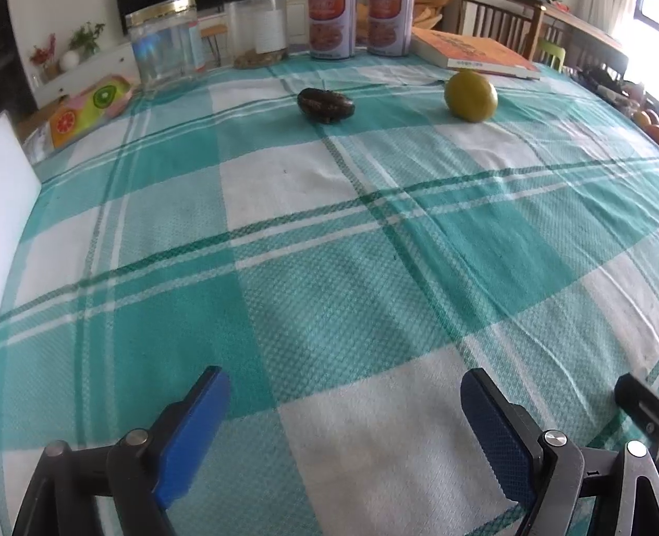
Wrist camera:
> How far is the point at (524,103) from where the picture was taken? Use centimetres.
30.8 cm.
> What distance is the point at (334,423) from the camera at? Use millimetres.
Roughly 111 mm.
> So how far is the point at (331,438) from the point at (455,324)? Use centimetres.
It's about 7.3 cm.
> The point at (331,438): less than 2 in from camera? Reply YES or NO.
NO
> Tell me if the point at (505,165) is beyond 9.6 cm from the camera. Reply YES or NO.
YES
